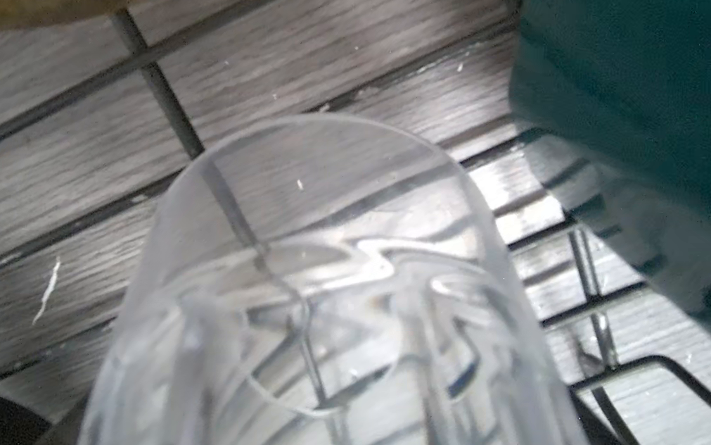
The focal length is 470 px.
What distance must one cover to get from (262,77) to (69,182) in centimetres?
6.0

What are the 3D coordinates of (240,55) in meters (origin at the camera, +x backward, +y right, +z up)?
(-0.111, -0.029, 0.039)

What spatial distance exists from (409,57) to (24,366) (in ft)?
0.469

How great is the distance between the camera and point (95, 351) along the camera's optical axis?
0.148 meters

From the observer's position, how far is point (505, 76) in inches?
4.73

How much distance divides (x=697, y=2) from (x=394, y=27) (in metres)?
0.064

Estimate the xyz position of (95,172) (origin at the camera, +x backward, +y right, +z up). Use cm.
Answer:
(-12.2, -7.0, 1.3)

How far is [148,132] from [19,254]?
4.1 cm

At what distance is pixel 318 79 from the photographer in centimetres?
11.6

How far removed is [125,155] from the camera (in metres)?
0.120

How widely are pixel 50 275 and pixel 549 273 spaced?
0.146m

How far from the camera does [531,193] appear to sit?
13.6 cm

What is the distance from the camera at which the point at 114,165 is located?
12.1 centimetres

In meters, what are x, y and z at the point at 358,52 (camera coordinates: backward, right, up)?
(-0.114, 0.001, 0.040)

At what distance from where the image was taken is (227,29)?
0.108 meters

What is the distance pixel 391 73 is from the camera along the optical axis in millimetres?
117

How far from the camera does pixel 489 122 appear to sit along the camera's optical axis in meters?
0.126
